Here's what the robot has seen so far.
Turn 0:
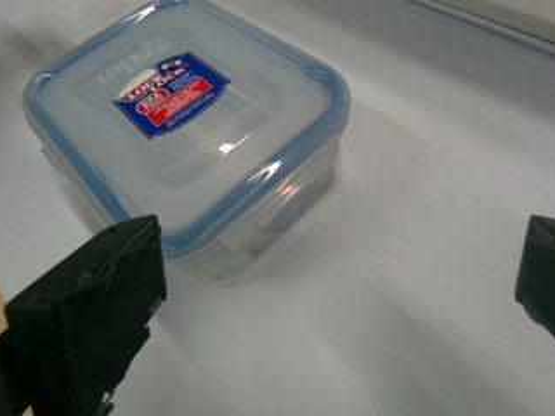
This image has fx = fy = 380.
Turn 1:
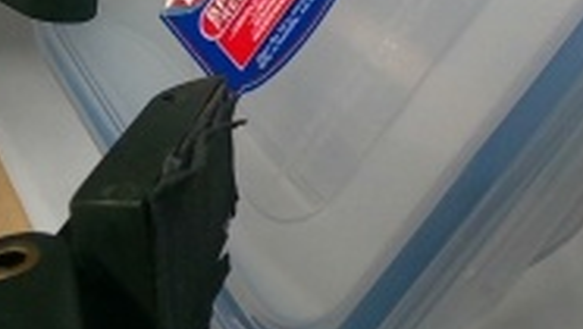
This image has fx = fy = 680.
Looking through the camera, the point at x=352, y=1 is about 9.2 centimeters away.
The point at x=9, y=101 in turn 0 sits 25.2 centimeters from the camera.
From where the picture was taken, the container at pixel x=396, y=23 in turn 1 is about 8.7 centimeters away.
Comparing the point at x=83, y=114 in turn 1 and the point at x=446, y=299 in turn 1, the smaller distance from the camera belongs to the point at x=446, y=299 in turn 1.
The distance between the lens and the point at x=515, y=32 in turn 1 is 7.8 centimeters.
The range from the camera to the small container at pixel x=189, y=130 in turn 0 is 13.2 centimeters.
